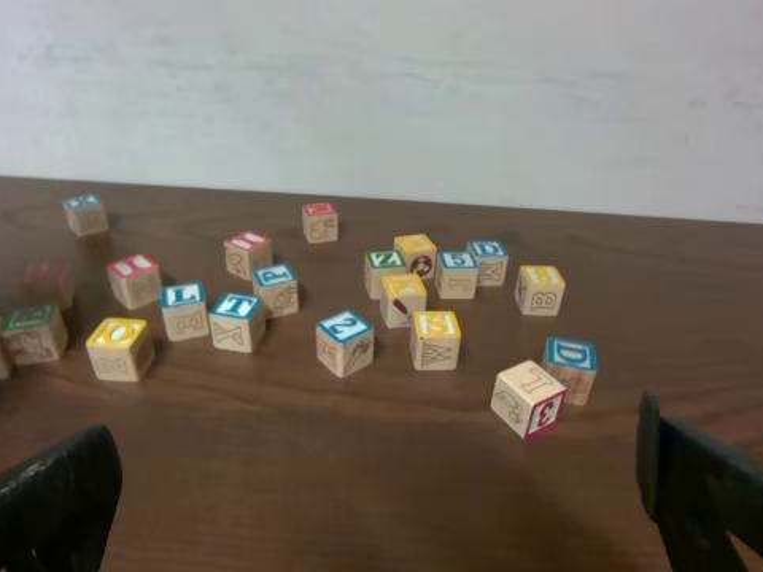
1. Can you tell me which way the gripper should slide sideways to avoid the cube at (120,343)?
Right.
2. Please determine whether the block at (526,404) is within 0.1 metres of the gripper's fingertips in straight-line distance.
No.
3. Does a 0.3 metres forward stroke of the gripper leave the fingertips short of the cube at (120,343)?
No.
